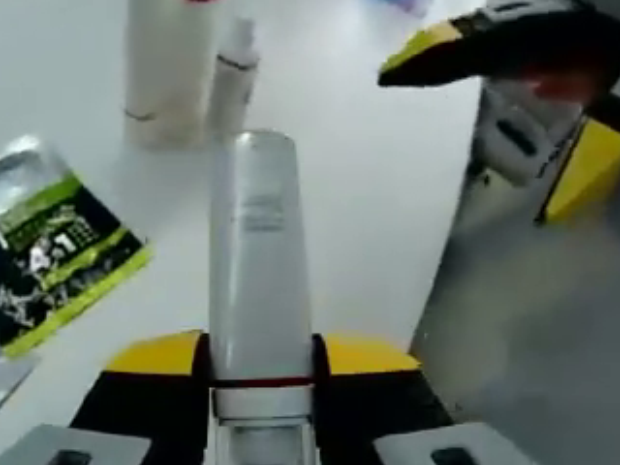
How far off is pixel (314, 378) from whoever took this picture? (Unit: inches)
4.2in
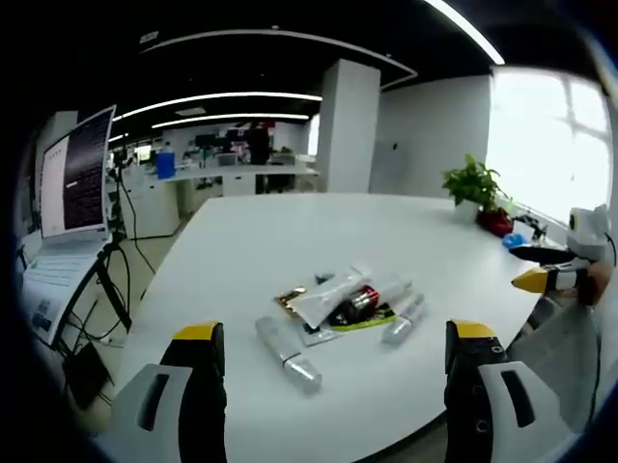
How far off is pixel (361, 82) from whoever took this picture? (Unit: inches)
91.3in
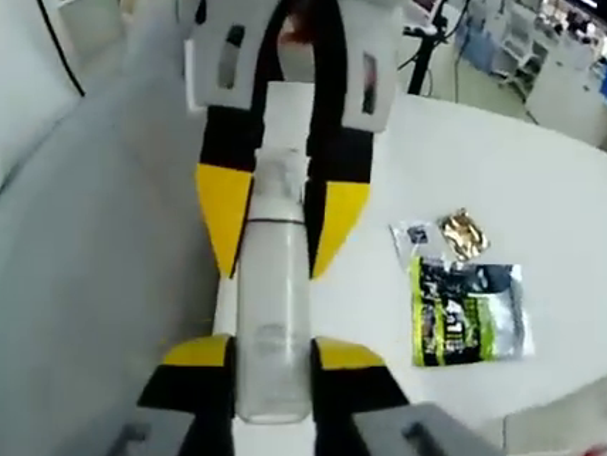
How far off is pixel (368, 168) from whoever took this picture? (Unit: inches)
4.8in
